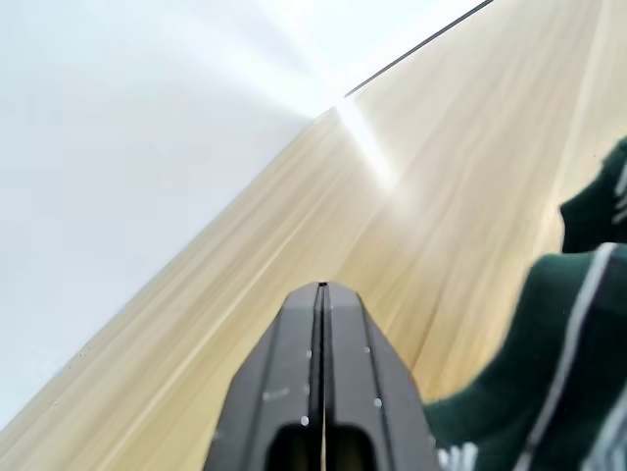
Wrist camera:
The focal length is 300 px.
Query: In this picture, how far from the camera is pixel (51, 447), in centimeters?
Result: Pixel (51, 447) sits about 33cm away.
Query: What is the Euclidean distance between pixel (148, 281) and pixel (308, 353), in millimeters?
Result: Somewhere around 668mm.
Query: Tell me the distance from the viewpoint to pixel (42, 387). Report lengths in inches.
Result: Roughly 21in from the viewpoint.
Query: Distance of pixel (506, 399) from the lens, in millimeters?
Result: 75mm from the camera.
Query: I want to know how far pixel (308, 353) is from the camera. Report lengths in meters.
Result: I'd estimate 0.06m.
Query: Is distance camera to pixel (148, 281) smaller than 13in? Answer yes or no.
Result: no
